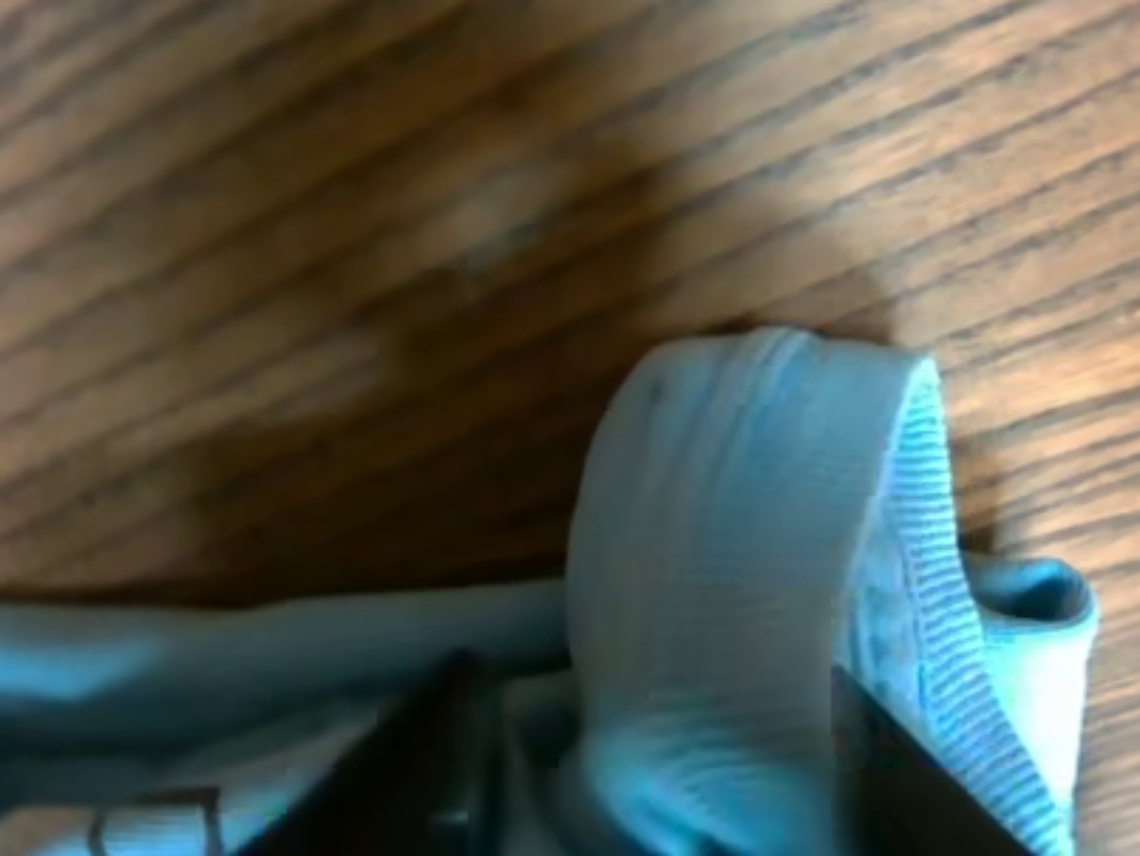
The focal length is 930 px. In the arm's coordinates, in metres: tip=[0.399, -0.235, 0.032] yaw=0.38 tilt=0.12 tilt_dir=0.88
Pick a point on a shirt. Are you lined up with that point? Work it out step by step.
Shirt: at (735, 514)
Spot straight below the gripper: (645, 700)
Error right in the image: about 0.009 m
Error up in the image: about 0.018 m
Image right, in the arm's axes = (cos(yaw), sin(yaw)) = (cos(0.38), sin(0.38)) = (0.929, 0.371)
Image up, in the arm's axes = (-sin(yaw), cos(yaw)) = (-0.371, 0.929)
Move = error right * image right + error up * image up = 0.009 * (0.929, 0.371) + 0.018 * (-0.371, 0.929) = (0.002, 0.020) m
New position = tip + move = (0.399, -0.235) + (0.002, 0.020) = (0.401, -0.215) m
Length of the move = sqrt(0.002^2 + 0.020^2) = 0.02010 m
Lined up (within 0.02 m)? 0.02010 >= 0.02, so no
